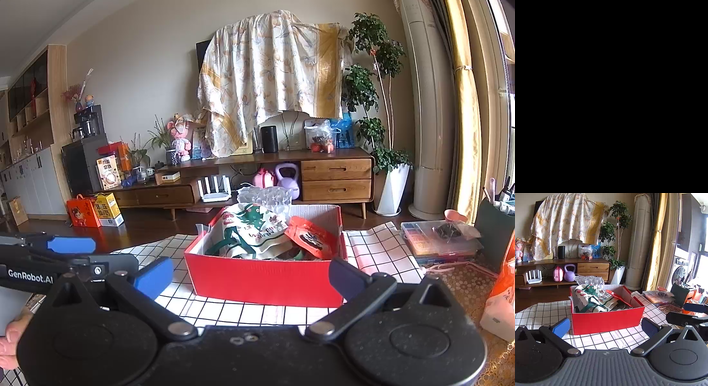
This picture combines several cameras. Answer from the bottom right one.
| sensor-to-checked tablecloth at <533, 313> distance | 1.4 feet. |
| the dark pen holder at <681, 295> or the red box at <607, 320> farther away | The dark pen holder. |
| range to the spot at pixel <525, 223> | 3.7 feet. |
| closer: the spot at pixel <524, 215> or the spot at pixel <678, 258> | The spot at pixel <524, 215>. |
